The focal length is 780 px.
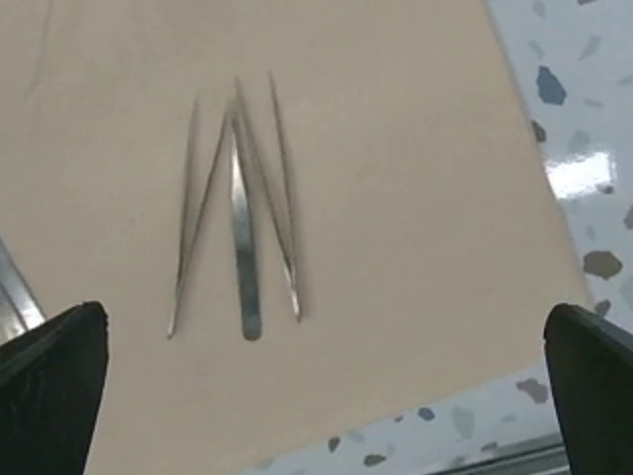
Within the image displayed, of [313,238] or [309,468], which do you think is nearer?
[313,238]

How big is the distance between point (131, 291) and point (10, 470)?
1.084 feet

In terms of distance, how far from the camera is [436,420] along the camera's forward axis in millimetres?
441

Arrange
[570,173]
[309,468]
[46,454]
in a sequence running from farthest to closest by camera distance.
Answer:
[309,468], [570,173], [46,454]

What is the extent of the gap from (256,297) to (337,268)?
0.05 metres

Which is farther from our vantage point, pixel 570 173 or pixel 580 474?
pixel 570 173

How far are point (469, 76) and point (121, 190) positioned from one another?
190mm

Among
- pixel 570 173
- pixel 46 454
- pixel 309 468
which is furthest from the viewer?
pixel 309 468

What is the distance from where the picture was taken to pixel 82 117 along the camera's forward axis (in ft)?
1.33

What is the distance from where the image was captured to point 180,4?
38.7 cm

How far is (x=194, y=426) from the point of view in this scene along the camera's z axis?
17.67 inches

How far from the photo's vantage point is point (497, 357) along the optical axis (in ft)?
1.40

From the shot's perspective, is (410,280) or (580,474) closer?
(580,474)

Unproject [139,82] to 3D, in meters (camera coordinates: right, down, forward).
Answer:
(-0.090, -0.079, 0.399)

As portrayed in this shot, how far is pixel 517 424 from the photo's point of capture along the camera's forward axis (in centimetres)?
43.9

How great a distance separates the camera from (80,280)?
1.409ft

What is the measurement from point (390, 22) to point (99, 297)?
0.21m

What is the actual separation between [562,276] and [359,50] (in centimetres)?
16.1

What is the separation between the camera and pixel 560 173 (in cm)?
40.1

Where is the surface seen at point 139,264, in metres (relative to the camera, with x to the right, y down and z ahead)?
(-0.096, 0.014, 0.425)

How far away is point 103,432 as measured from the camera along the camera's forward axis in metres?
0.45

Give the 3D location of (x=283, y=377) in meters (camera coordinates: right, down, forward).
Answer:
(-0.018, 0.078, 0.438)

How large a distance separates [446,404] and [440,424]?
1.3 centimetres
